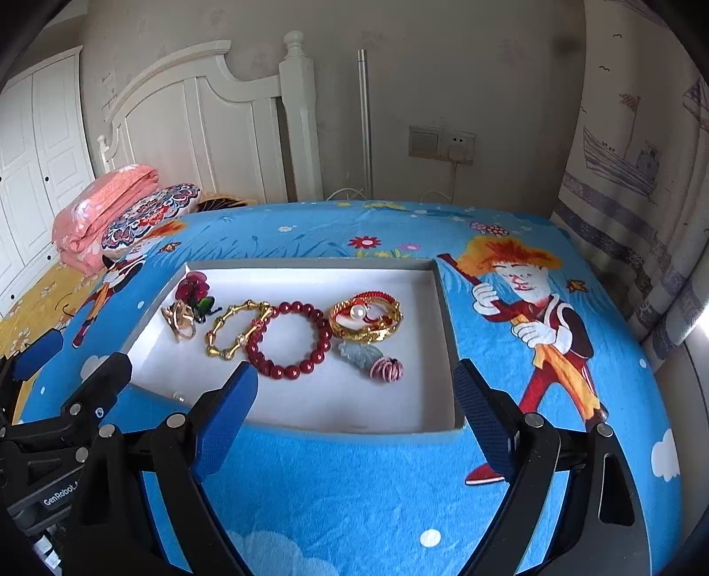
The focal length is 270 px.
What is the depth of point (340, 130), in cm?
67.8
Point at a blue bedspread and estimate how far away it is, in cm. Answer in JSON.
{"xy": [306, 504], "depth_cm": 13.1}
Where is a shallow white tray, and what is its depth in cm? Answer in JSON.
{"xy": [336, 398], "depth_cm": 18.9}
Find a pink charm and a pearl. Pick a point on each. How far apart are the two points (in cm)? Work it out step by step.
Pink charm: pixel (387, 368), depth ≈ 18.7 cm
Pearl: pixel (358, 310), depth ≈ 24.3 cm
Difference in the image plane ≈ 4.3 cm
Depth difference = 24.3 − 18.7 = 5.6 cm
Distance = √(difference in the image plane² + depth difference²) = √(4.3² + 5.6²) = 7.1 cm
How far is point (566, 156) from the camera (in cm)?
49.7
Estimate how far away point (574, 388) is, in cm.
17.1
